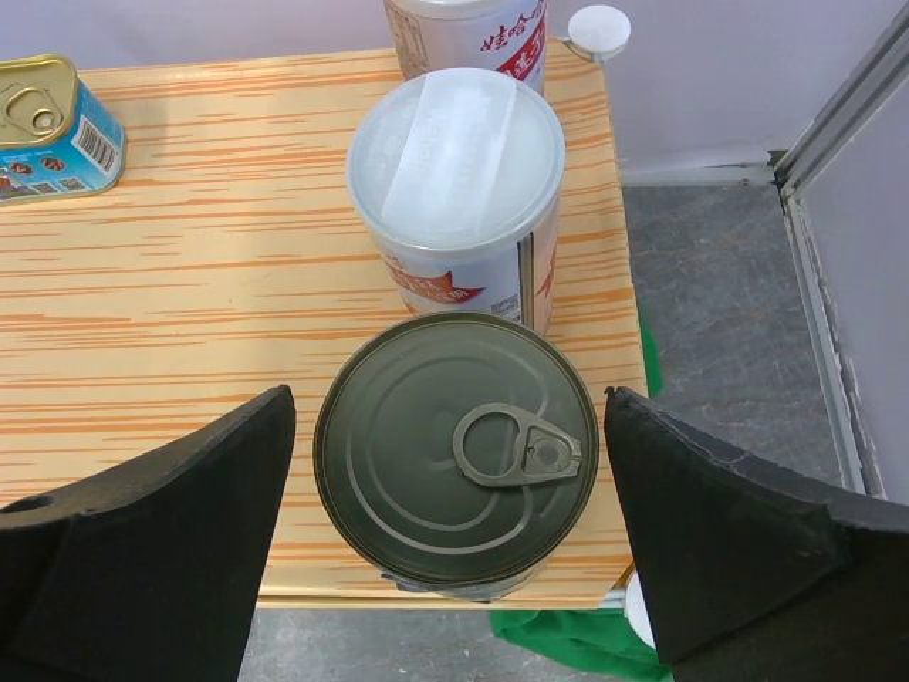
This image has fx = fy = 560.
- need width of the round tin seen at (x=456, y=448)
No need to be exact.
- It measures about 0.07 m.
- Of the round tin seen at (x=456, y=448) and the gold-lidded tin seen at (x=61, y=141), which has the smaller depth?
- The closer one is the round tin.
